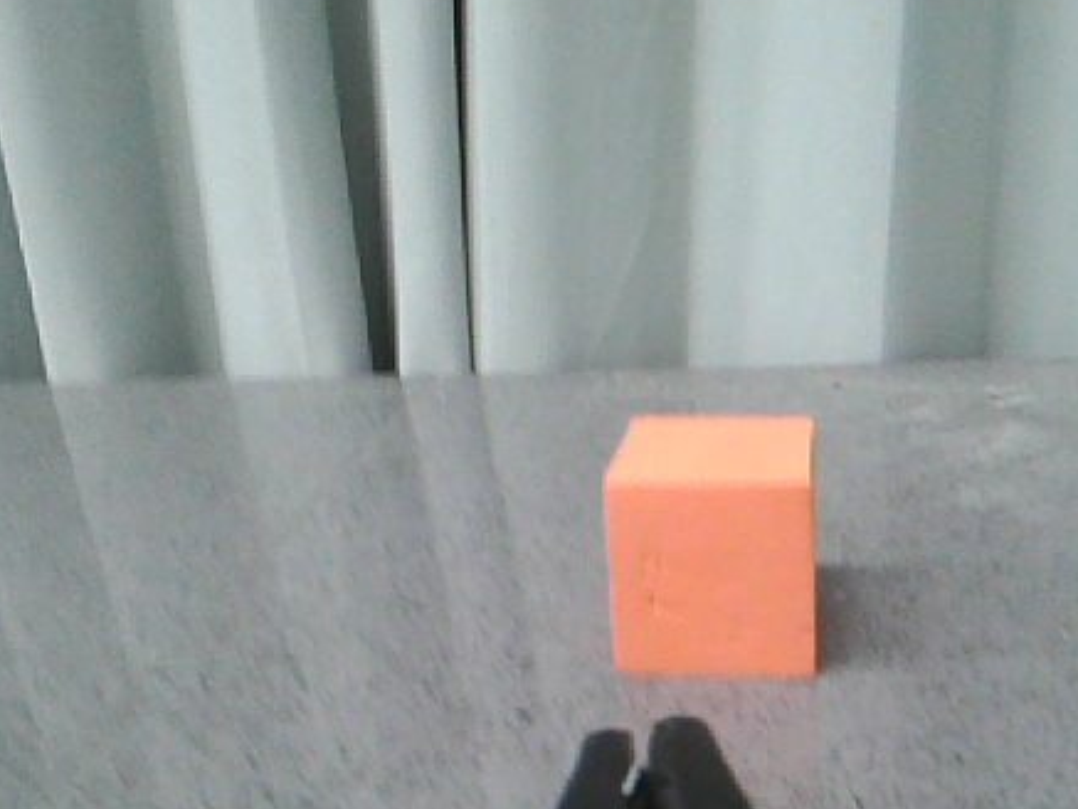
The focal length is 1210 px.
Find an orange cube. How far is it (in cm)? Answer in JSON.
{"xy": [706, 489], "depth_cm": 34.3}
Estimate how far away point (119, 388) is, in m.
0.706
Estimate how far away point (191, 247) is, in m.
0.707
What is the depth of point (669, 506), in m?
0.346
